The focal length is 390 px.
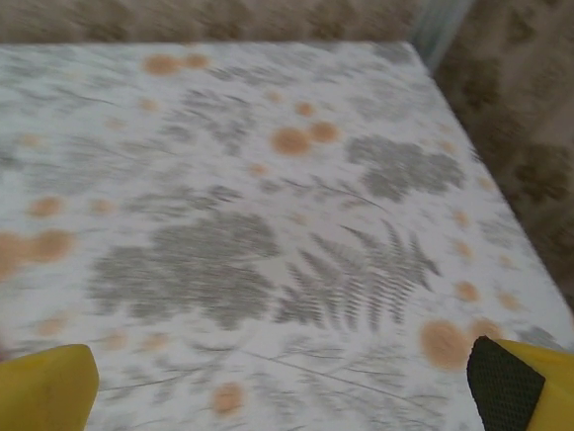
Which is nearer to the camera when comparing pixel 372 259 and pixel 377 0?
pixel 372 259

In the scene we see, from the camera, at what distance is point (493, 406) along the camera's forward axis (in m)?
0.086

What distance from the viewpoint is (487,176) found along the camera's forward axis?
0.425 m

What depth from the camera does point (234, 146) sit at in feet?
1.289

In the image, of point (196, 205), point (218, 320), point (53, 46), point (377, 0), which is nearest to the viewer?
point (218, 320)

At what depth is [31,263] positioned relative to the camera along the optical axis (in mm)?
297

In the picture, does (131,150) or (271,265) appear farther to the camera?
(131,150)

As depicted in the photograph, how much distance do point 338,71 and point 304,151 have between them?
0.488 ft

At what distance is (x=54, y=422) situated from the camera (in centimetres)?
7.7

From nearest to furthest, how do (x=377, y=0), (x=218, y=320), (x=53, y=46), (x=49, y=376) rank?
(x=49, y=376)
(x=218, y=320)
(x=53, y=46)
(x=377, y=0)

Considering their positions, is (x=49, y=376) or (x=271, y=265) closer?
(x=49, y=376)

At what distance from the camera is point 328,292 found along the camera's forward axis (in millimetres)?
323

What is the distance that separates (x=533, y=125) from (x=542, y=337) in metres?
0.224

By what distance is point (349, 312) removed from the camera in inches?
12.42

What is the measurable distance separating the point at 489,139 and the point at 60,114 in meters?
0.488

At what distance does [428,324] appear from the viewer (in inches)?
12.61

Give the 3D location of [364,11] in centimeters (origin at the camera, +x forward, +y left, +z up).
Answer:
(50.7, -10.2, 27.0)

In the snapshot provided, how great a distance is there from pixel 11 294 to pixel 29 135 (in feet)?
0.530

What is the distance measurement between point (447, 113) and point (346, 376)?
1.126 ft

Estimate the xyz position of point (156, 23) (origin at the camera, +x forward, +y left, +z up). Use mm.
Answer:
(452, 156, 229)

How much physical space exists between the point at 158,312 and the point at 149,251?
0.054 meters

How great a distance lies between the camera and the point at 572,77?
0.369 meters

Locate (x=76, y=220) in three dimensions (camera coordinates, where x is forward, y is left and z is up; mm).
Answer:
(322, 179, -5)
